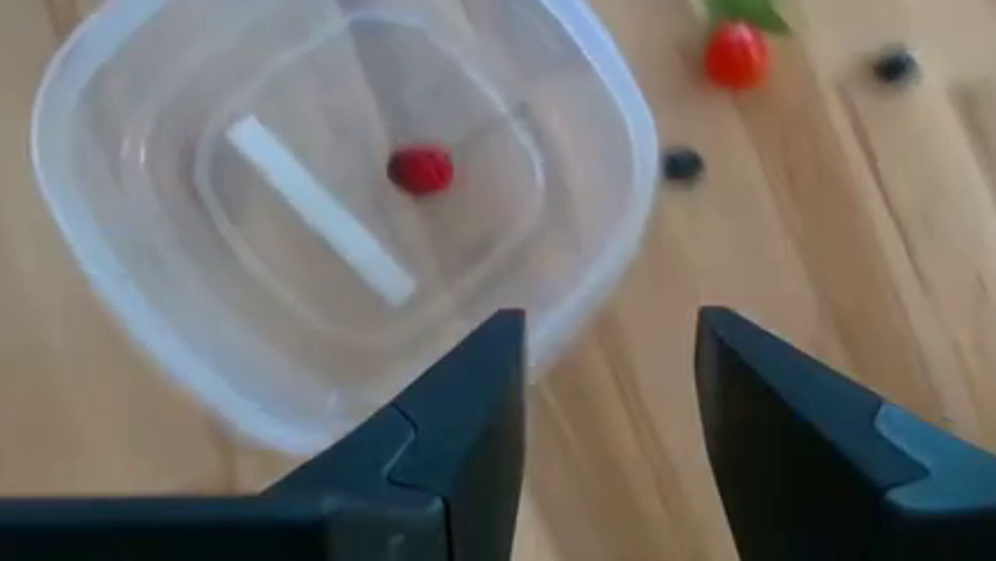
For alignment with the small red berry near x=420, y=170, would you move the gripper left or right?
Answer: My answer: left.
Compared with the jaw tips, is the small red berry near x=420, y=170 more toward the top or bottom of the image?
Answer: The small red berry near x=420, y=170 is closer to the top edge than the jaw tips.
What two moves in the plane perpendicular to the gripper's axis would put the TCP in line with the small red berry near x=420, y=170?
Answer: The gripper should go 59 millimeters left and 26 millimeters down.
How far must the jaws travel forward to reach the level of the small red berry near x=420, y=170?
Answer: The small red berry near x=420, y=170 is 167 millimeters ahead.
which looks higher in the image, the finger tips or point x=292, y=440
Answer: In the image, the finger tips appear higher than point x=292, y=440.
